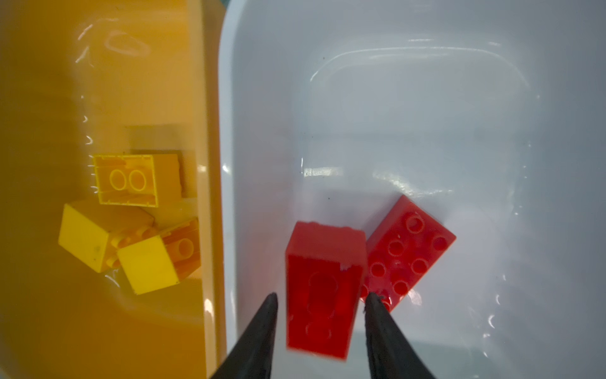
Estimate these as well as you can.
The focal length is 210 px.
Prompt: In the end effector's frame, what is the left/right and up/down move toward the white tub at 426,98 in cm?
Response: right 6.5 centimeters and up 7.4 centimeters

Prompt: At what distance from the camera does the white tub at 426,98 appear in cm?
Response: 12.5 centimeters

